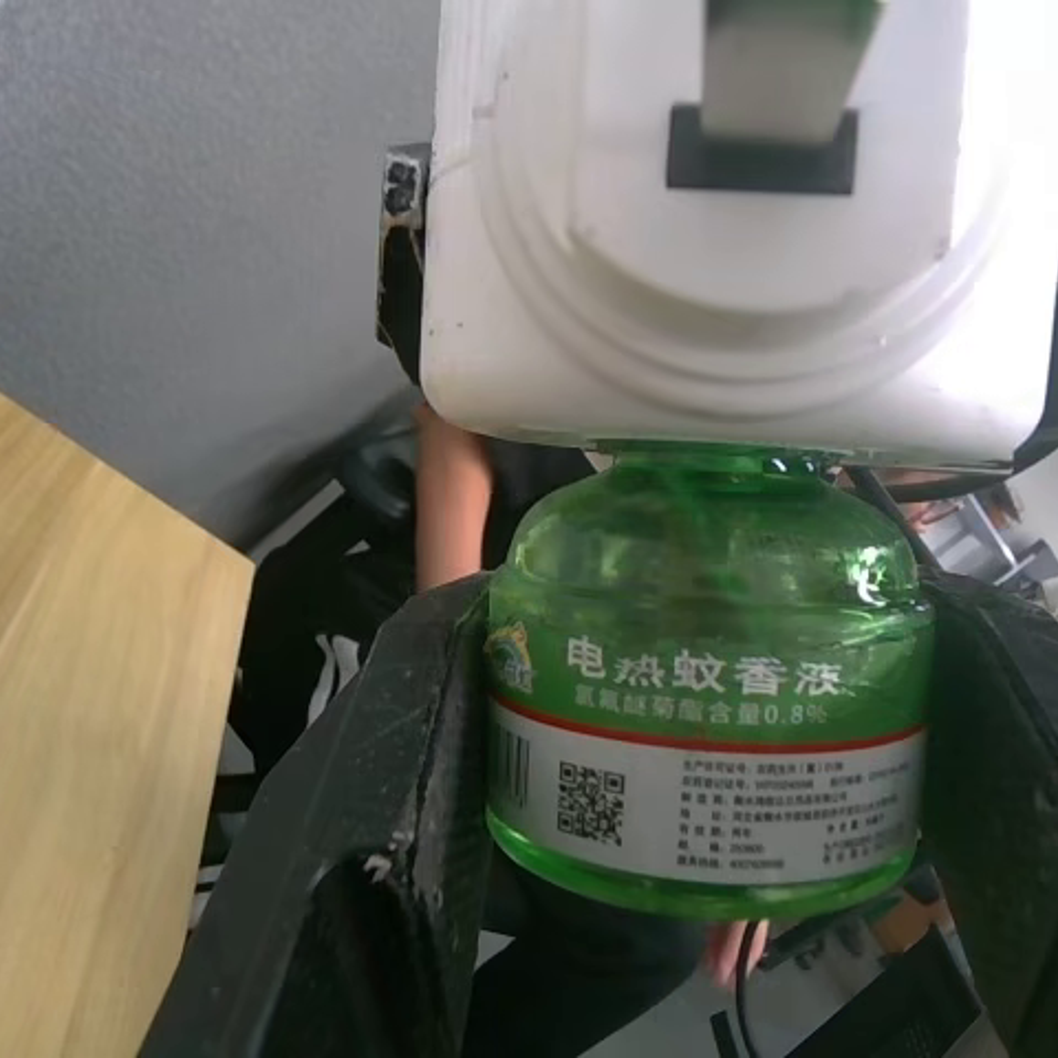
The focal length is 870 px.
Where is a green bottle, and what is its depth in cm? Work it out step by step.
Location: (713, 629)
Opposite edges: (493, 673), (924, 692)
Size in the image = √((924 - 493)² + (692 - 673)²) = 431 px
Actual size ≈ 3.8 cm
Depth = focal length × actual size / size in the image = 870 × 3.8 / 431 = 7.7 cm
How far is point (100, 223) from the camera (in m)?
0.646
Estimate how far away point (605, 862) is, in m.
0.072
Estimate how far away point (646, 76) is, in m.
0.062
